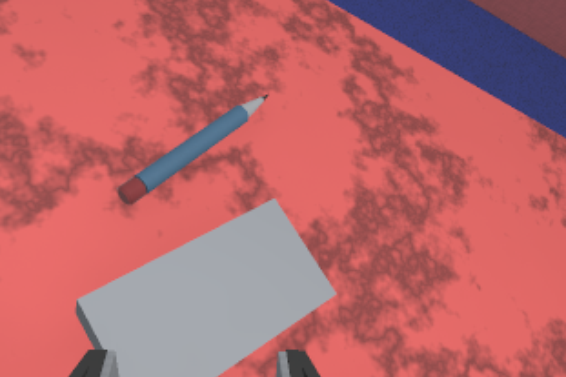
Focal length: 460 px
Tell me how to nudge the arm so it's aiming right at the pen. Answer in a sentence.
Aligning the claw with the pen in the tool frame takes 8 mm to the left and 26 mm up.
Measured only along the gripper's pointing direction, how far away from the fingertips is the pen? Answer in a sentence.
Looking down the gripper's axis, the fingertips are behind the pen by 89 mm.
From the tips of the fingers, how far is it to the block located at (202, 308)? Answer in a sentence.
The block located at (202, 308) lies roughly 31 mm from the fingertips.
